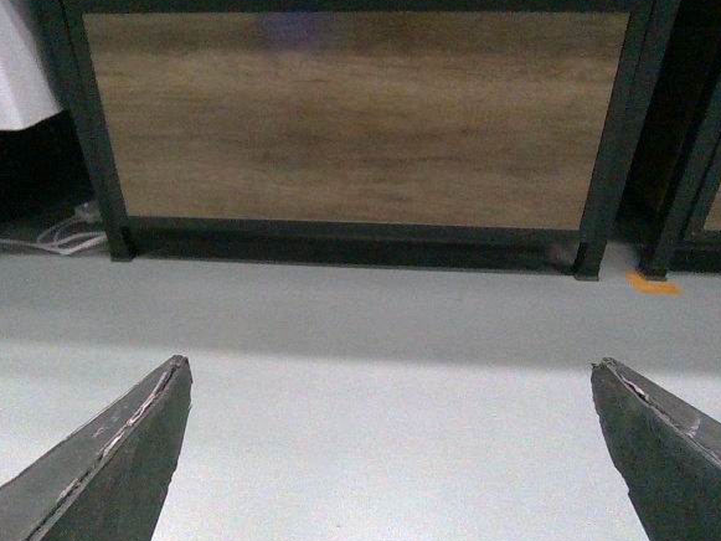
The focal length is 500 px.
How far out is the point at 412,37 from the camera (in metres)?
0.861

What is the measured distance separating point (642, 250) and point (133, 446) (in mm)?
1331

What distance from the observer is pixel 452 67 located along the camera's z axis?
2.901 ft

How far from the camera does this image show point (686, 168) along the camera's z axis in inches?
39.84

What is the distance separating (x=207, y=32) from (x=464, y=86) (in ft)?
1.559

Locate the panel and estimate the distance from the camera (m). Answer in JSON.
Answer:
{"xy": [348, 116], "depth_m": 0.941}

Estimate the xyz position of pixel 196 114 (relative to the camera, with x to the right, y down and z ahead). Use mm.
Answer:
(-323, -307, 960)

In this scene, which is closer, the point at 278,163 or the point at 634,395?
the point at 634,395

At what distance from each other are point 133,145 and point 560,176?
2.851 ft

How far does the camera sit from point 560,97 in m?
0.902

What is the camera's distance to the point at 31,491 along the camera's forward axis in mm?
64

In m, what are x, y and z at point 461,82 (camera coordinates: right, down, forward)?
(0.182, -0.342, 0.896)

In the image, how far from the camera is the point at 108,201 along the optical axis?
1086mm

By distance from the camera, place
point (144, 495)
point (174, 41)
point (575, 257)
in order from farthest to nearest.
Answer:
point (575, 257)
point (174, 41)
point (144, 495)

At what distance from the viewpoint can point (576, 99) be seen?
2.964 feet

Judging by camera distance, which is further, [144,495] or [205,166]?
[205,166]

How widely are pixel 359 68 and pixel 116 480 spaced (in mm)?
914

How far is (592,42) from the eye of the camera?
33.56 inches
